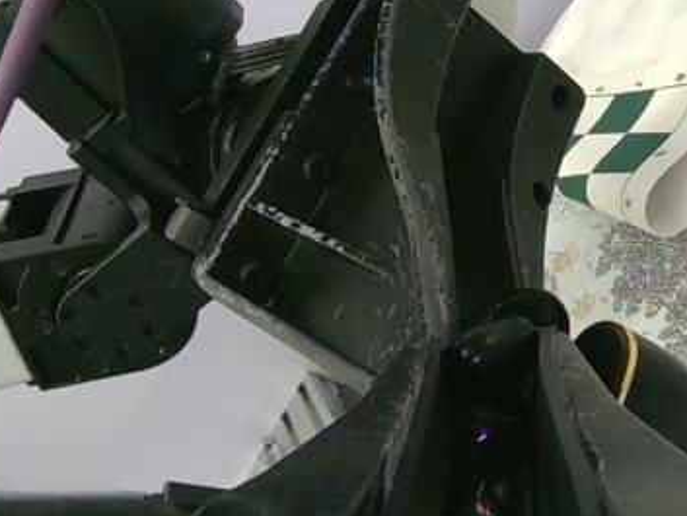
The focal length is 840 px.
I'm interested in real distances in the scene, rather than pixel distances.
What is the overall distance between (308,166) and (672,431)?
10.8cm

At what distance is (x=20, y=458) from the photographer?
738 mm

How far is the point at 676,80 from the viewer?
472 millimetres

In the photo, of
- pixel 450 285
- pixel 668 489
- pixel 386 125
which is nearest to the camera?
pixel 668 489

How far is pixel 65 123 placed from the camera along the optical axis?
0.283 meters

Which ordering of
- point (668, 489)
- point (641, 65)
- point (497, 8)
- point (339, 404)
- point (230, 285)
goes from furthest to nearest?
point (339, 404), point (641, 65), point (497, 8), point (230, 285), point (668, 489)

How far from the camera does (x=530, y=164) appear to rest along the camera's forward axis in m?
0.221

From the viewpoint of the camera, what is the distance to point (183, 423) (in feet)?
2.510

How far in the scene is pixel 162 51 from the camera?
27.0 centimetres

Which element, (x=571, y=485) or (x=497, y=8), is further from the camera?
(x=497, y=8)

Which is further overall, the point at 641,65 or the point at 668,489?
the point at 641,65

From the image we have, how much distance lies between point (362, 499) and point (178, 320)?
9.45 inches

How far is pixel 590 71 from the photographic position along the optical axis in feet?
1.867

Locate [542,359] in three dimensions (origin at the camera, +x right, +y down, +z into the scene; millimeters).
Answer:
(31, 16, 128)

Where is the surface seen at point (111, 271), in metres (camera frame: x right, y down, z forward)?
(-0.076, 0.005, 0.300)

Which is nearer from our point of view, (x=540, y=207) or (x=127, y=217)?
(x=540, y=207)

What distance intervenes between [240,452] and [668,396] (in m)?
0.677

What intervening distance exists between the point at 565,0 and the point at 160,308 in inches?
21.12

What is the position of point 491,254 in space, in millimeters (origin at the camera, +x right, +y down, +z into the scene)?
(36, -1, 200)

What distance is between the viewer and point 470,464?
13.9cm

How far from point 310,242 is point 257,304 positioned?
1.9 centimetres

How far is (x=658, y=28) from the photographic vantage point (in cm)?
51.8
